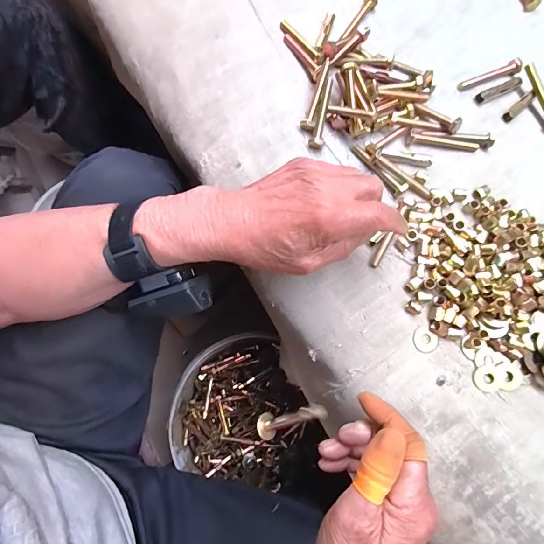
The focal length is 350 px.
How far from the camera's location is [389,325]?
11.46 inches

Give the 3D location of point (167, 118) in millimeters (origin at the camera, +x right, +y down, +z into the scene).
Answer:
(-107, -157, 361)

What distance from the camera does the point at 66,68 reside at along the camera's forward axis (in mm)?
472

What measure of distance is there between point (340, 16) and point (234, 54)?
123 millimetres

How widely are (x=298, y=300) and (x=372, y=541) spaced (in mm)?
171

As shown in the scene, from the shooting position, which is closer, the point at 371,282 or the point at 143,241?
the point at 143,241

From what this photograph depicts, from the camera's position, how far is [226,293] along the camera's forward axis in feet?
2.44

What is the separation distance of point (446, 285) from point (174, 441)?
0.43m

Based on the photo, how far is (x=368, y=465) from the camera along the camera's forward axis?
22.2cm

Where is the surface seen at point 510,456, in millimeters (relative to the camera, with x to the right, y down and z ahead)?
(180, 139, 266)

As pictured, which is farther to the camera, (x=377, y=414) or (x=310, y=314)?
(x=310, y=314)

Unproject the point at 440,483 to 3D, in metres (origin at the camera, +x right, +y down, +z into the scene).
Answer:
(0.127, 0.159, 0.265)

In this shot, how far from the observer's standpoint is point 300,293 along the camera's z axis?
30.7 centimetres

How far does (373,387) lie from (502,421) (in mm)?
100

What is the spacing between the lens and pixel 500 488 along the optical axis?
261 mm

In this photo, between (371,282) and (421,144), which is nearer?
(371,282)

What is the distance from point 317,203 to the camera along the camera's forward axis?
226 millimetres

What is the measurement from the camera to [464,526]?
258 mm

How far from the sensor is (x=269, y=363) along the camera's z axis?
56.0 cm

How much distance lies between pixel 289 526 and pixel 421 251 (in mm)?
335

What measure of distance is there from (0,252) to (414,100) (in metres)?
0.39
